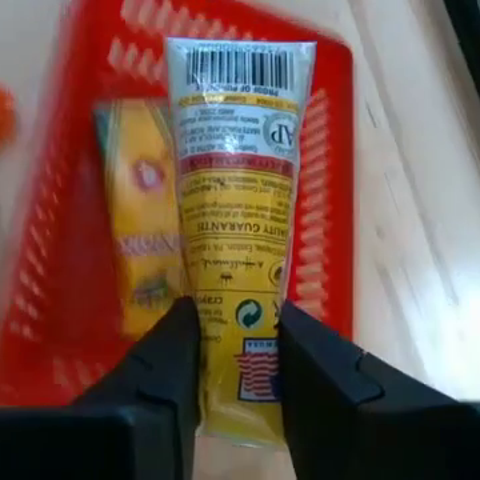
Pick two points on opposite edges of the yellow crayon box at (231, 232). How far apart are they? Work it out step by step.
Real span ≈ 8.4 cm
Endpoints: (223, 435), (240, 42)
Apparent span = √((240 − 223)² + (435 − 42)²) = 393 px
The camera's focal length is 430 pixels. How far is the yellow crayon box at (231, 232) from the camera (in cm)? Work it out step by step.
Distance from the camera = focal length × real span / apparent span = 430 × 8.4 / 393 = 9.2 cm
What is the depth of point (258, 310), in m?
0.091
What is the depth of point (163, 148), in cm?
17.9
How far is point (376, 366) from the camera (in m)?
0.070
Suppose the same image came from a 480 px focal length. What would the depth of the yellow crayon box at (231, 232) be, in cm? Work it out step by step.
Distance from the camera = focal length × real span / apparent span = 480 × 8.4 / 393 = 10.3 cm
